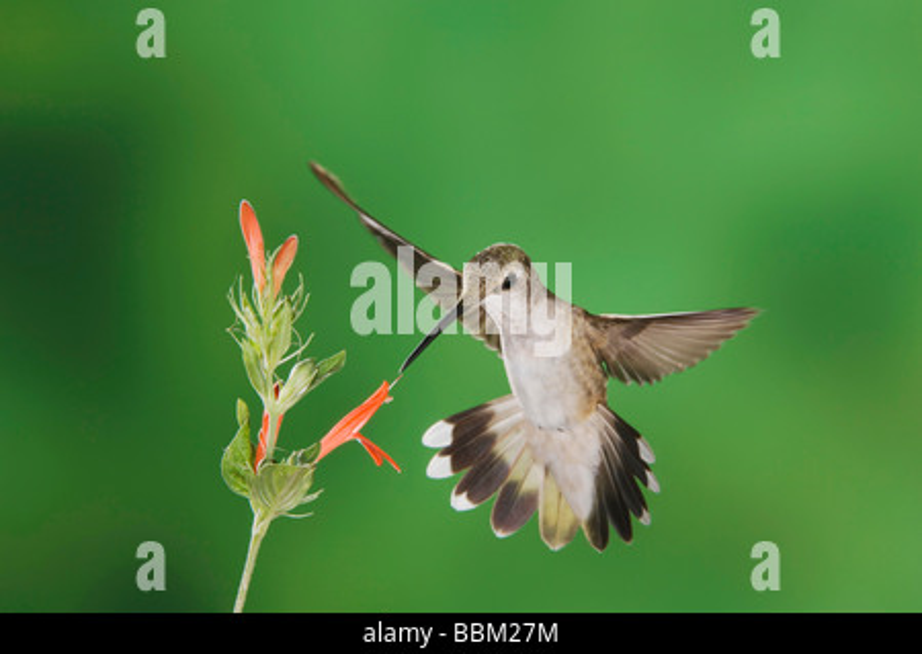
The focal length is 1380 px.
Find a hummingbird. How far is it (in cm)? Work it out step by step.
Position in the image: (548, 392)
Edge pixels: (314, 162), (646, 523)
Span in pixels = √((646 − 314)² + (523 − 162)²) = 490 px
Real span ≈ 10.1 cm
Depth = focal length × real span ÷ span in pixels = 1380 × 10.1 ÷ 490 = 28.4 cm
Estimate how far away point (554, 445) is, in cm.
28.8
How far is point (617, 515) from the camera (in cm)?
28.3
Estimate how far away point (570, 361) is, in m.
0.279
